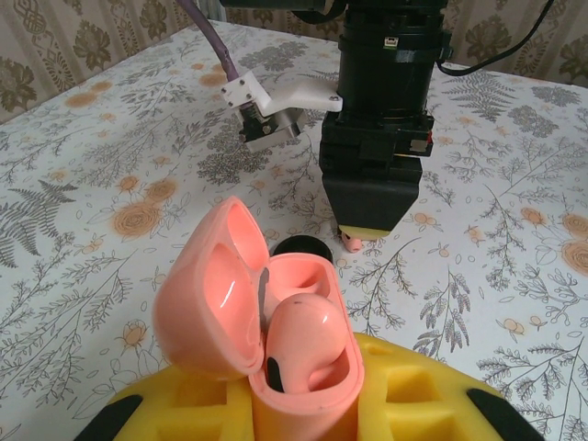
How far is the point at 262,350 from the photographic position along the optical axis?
0.217 ft

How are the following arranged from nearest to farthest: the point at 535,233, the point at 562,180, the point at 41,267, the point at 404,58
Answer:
the point at 404,58 → the point at 41,267 → the point at 535,233 → the point at 562,180

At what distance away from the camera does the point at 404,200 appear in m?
0.22

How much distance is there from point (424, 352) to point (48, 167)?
41.7 cm

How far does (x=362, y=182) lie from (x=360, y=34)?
0.08m

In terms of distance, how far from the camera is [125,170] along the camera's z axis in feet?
1.26

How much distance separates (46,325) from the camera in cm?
26.2

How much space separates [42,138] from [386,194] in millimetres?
425

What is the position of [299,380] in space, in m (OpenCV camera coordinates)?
(0.000, 0.028, 0.062)

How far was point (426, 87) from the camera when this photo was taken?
0.697 ft

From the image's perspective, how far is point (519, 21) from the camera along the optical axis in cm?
54.0

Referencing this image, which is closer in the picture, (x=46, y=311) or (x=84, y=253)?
(x=46, y=311)

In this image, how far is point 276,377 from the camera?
62 millimetres

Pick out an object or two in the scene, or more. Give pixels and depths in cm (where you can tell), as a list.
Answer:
- case (303, 303): 6.4 cm
- table (110, 157): 40.1 cm
- seated bud (308, 336): 6.2 cm
- disc (303, 248)

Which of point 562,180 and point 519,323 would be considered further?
point 562,180

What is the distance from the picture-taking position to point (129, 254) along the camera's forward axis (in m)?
0.31

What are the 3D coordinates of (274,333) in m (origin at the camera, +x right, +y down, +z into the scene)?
(-0.004, 0.020, 0.065)

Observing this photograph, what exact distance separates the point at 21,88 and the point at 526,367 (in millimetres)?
659
